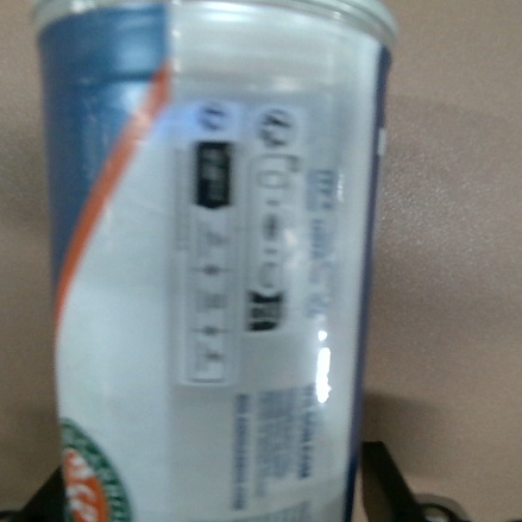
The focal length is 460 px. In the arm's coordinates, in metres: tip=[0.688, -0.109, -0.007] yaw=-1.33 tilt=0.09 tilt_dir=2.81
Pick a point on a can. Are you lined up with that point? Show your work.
Can: at (215, 133)
Going straight down, the gripper lands at: (231, 452)
Offset right in the image ~ 0.007 m, ignoring height (the point only appears left of the landing spot because of the viewpoint)
Offset up in the image ~ 0.100 m
Image right, in the arm's axes = (cos(yaw), sin(yaw)) = (cos(-1.33), sin(-1.33)) = (0.238, -0.971)
Image up, in the arm's axes = (-sin(yaw), cos(yaw)) = (0.971, 0.238)
Move = offset right * image right + offset up * image up = 0.007 * (0.238, -0.971) + 0.100 * (0.971, 0.238) = (0.099, 0.017) m
Target = tip + move = (0.688, -0.109) + (0.099, 0.017) = (0.787, -0.092) m
Distance to move = sqrt(0.099**2 + 0.017**2) = 0.100 m
Lined up (within 0.02 m)? 0.100 >= 0.02, so no
